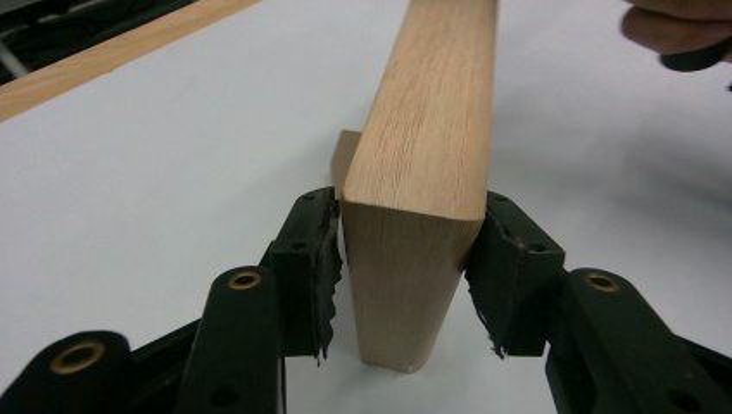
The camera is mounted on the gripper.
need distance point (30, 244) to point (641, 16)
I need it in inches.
I'd say 12.9 inches.
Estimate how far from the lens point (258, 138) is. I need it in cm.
Approximately 26.2 centimeters.
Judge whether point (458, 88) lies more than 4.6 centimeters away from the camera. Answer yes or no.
Yes.
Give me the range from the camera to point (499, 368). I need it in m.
Estimated at 0.167 meters.
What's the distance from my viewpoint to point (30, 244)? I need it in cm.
That's 21.4 centimeters.
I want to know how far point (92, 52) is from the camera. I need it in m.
That's 0.375 meters.
